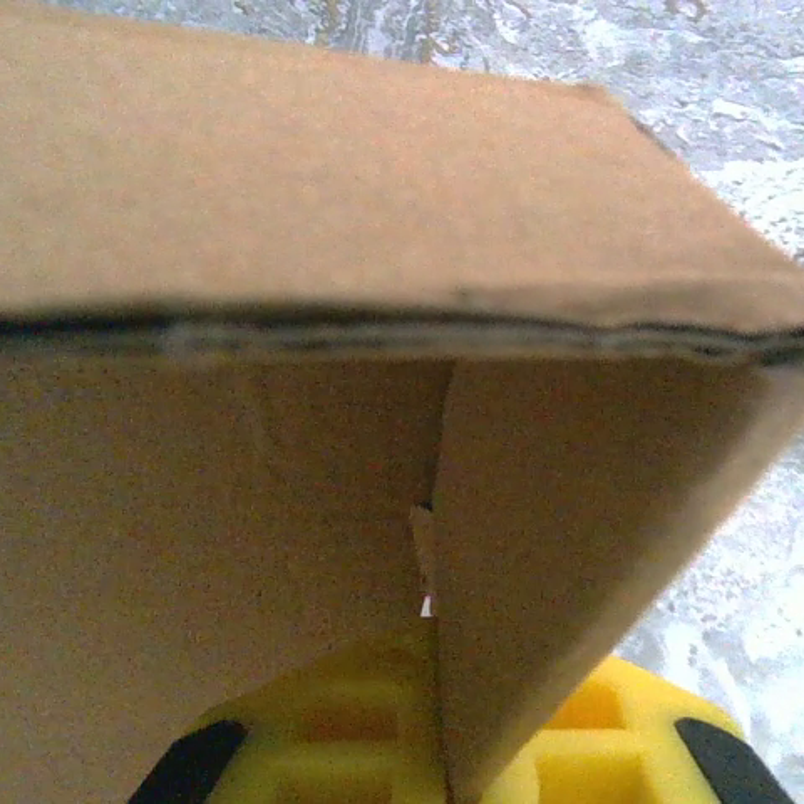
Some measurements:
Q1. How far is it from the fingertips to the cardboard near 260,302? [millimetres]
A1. 71 millimetres

